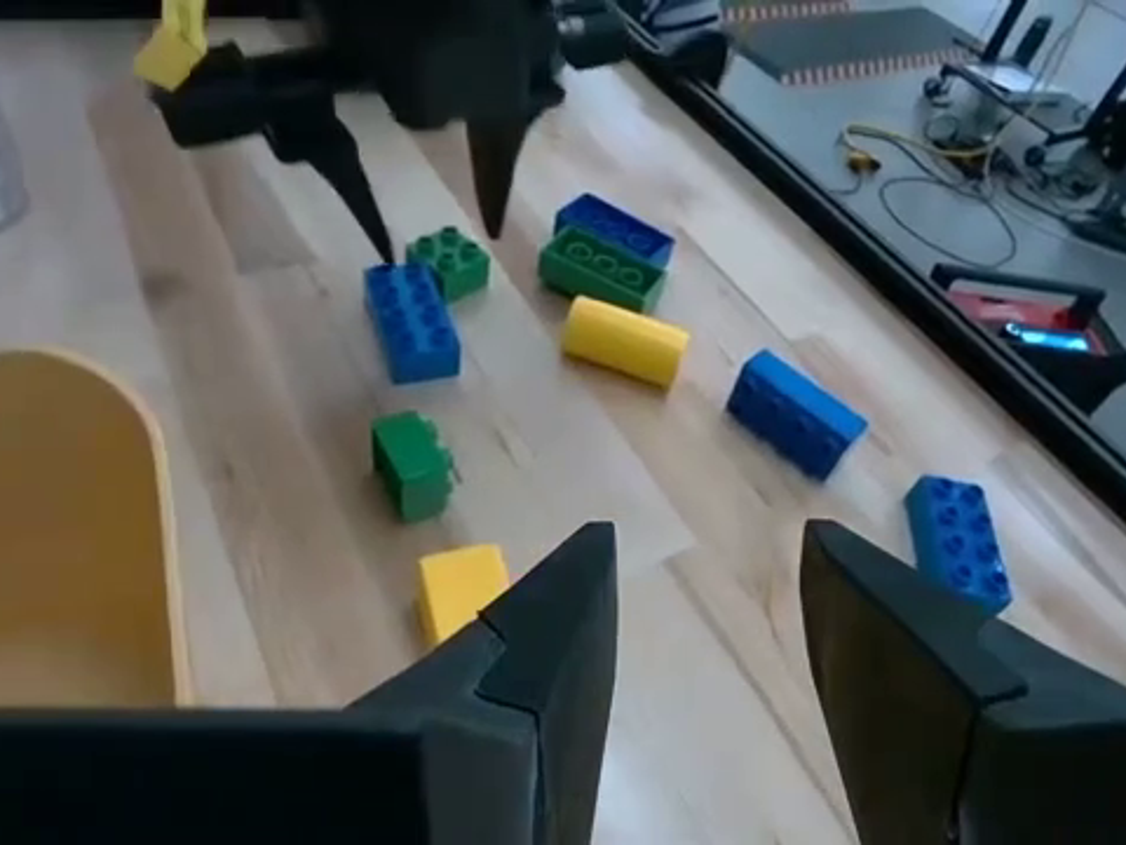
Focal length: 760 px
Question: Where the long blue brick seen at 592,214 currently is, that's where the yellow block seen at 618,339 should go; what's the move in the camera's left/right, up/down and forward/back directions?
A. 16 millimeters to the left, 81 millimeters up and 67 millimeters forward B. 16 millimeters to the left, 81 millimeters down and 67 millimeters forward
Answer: A.

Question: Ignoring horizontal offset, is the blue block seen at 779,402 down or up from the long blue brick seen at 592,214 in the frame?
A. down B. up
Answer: A.

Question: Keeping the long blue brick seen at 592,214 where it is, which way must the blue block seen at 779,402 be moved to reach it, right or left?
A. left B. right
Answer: A.

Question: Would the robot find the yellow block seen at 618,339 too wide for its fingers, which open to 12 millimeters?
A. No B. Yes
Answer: B.

